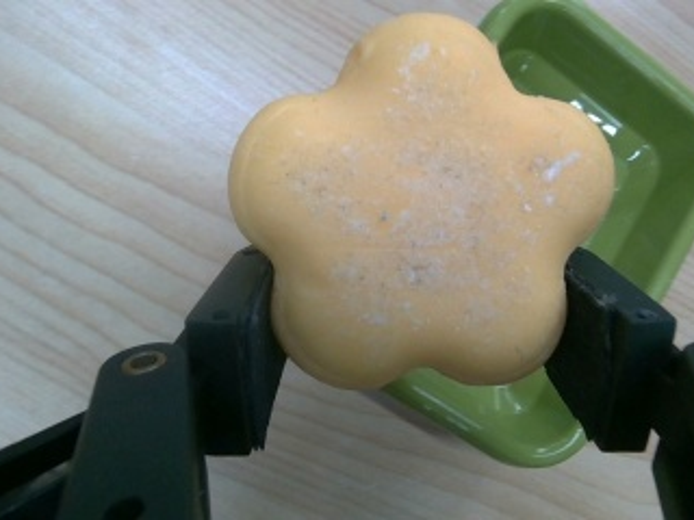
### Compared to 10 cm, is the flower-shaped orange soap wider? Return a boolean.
False

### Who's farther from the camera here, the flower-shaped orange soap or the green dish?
green dish

